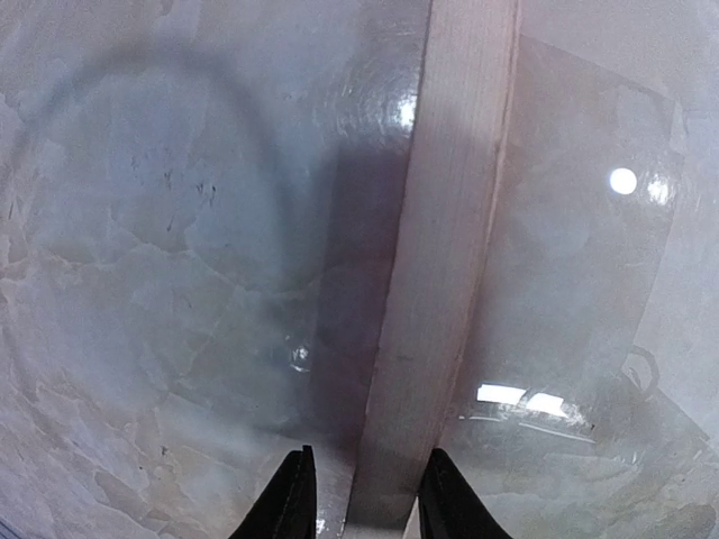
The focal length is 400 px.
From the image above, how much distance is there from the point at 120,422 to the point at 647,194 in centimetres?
17.5

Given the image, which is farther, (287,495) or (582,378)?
(582,378)

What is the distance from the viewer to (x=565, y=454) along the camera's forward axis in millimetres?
99

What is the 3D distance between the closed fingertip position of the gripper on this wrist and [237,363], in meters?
0.044

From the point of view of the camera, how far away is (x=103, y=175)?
0.306ft

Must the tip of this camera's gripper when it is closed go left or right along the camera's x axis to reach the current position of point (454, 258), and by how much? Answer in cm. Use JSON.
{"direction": "right", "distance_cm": 1.9}

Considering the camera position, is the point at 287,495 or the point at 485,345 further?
the point at 485,345

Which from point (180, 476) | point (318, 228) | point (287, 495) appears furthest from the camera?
point (180, 476)

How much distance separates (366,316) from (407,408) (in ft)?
0.081

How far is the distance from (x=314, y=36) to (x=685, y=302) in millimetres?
119

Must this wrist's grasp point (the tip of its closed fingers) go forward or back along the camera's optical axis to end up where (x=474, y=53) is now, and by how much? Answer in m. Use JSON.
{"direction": "back", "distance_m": 0.020}

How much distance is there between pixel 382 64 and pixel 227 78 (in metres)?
0.037

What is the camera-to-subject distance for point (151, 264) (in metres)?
0.098

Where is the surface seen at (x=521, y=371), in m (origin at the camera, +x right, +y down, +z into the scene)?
(0.041, 0.026, 0.094)

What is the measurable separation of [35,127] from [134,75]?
4.5 centimetres

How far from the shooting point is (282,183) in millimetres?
89

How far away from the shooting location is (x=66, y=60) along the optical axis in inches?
3.38

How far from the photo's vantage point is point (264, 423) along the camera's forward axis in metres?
0.106

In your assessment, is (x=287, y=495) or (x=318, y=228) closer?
(x=287, y=495)

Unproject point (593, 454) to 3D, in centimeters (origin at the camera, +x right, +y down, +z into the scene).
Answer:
(7.2, 5.6, 9.8)

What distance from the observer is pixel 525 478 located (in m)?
0.102

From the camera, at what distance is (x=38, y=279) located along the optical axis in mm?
105

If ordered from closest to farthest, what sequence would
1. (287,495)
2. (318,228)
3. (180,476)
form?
(287,495) < (318,228) < (180,476)

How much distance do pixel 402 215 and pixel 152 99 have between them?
0.071 meters

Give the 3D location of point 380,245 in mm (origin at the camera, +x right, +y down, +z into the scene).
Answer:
(4, -6, 90)

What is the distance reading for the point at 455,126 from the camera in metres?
0.078

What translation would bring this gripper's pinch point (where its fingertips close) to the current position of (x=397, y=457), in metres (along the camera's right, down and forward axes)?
(0.008, -0.002, 0.001)
